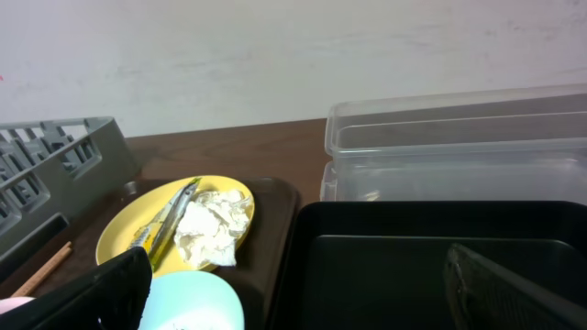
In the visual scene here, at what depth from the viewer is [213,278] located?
9.60 inches

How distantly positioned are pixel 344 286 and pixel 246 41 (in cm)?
45.9

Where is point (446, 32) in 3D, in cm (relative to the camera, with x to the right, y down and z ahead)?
(27.1, -22.9, 51.5)

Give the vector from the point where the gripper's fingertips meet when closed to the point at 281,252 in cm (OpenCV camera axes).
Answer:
(-1.0, 6.1, 22.6)

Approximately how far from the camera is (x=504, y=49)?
20.52 inches

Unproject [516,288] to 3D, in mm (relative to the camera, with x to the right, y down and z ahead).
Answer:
(49, 27, 64)

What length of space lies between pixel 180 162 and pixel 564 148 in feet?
1.70

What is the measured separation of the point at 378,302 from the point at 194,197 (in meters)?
0.26

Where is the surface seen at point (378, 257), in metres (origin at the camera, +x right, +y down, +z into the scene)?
(0.087, 0.093, 0.296)

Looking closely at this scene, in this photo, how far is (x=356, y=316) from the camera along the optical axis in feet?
0.81

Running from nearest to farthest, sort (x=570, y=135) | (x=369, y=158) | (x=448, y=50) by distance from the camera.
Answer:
(x=369, y=158), (x=570, y=135), (x=448, y=50)

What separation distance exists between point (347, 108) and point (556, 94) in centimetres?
24.0

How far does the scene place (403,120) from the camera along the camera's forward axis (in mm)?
382

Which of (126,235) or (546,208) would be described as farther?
(126,235)

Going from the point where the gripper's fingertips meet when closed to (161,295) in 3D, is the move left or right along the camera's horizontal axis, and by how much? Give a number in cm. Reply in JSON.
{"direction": "left", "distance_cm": 11.1}

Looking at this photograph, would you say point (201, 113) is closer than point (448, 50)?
No

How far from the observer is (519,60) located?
528 mm

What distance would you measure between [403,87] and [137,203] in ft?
1.63

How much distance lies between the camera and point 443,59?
53.8cm

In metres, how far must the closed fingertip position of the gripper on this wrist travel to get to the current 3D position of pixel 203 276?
0.18

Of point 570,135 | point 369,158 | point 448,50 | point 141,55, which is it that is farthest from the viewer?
point 141,55

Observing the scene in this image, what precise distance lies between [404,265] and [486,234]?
0.09m

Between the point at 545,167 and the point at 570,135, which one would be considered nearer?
the point at 545,167

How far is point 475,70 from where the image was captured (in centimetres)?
54.2

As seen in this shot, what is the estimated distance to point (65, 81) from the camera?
0.62m

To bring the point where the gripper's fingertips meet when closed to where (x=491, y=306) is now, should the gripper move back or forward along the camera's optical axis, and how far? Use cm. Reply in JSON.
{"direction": "back", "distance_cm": 2.7}

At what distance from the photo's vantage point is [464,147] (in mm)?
277
